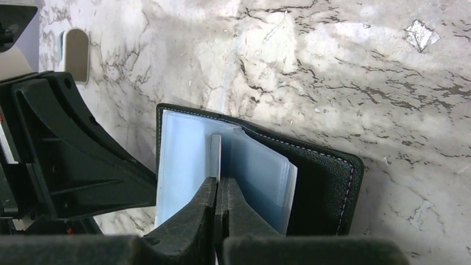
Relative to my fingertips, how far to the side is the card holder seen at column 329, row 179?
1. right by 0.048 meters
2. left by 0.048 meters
1. right by 0.048 meters
